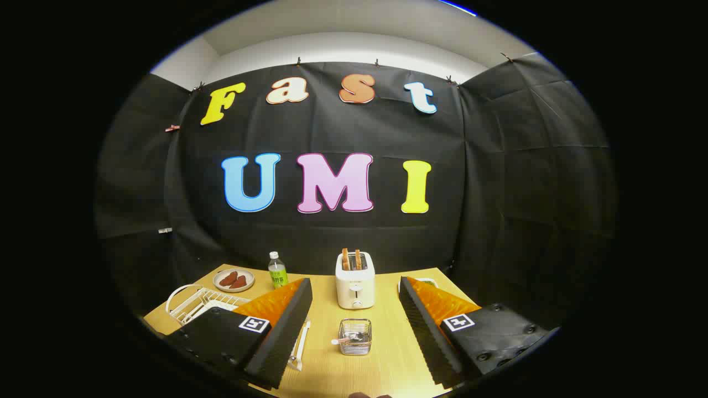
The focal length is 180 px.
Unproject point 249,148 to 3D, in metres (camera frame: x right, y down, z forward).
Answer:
(-0.521, -0.316, 0.705)

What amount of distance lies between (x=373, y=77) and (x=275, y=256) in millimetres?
1141

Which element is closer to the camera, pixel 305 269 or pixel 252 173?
pixel 252 173

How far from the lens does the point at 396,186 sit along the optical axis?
2.800 feet

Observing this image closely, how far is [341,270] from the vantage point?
521mm

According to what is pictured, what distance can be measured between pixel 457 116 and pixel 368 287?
1.192 meters

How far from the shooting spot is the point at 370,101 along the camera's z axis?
0.808 metres

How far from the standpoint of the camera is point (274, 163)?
0.734 m

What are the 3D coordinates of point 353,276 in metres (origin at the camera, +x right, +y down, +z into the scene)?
(-0.017, 0.231, 0.484)

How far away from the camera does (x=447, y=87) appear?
0.882m

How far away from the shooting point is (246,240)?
738mm

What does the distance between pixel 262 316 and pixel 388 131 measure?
933 millimetres

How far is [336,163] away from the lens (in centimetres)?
79.4

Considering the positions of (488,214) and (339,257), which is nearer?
(339,257)

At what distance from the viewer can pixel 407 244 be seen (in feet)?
2.920

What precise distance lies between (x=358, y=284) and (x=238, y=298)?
1.474 ft

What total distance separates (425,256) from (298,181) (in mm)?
788

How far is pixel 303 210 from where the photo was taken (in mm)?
777

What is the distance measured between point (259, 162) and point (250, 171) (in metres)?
0.063

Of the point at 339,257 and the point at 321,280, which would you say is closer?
the point at 339,257

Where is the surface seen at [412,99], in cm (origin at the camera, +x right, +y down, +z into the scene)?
(31.2, -71.0, 84.4)
